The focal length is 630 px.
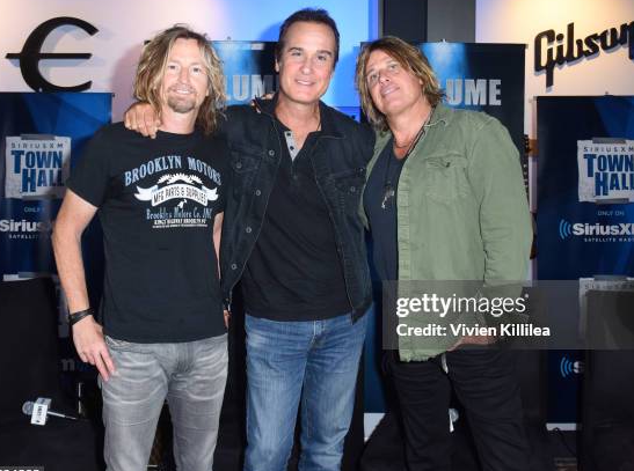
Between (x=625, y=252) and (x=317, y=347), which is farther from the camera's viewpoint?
(x=625, y=252)

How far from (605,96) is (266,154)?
7.31 ft

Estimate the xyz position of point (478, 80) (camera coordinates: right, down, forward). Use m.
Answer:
(0.78, -0.75, 3.04)

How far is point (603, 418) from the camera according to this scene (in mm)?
2538

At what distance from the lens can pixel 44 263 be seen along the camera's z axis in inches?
140

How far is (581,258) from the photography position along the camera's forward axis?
334 cm

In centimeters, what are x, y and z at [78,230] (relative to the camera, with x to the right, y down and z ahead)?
(-66, -1, 175)

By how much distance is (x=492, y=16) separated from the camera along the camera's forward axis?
3.99m

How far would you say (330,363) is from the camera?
2.01 m

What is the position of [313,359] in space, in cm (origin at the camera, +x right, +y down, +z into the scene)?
(-1, 40, 202)

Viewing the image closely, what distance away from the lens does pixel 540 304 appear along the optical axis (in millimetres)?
3172

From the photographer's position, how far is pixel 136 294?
5.71ft

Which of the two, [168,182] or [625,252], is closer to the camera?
[168,182]

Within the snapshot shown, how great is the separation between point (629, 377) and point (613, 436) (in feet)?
0.86

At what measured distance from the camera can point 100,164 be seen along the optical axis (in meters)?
1.69

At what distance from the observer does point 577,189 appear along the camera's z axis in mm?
3335

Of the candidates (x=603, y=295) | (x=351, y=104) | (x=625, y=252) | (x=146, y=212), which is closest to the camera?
(x=146, y=212)

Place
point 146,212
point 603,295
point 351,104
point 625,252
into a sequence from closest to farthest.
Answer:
point 146,212
point 603,295
point 625,252
point 351,104

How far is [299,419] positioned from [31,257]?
1818 millimetres

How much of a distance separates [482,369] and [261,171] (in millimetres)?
891

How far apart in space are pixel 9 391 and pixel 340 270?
1585 millimetres

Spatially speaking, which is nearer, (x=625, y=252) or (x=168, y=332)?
(x=168, y=332)

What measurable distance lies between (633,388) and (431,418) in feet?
3.41
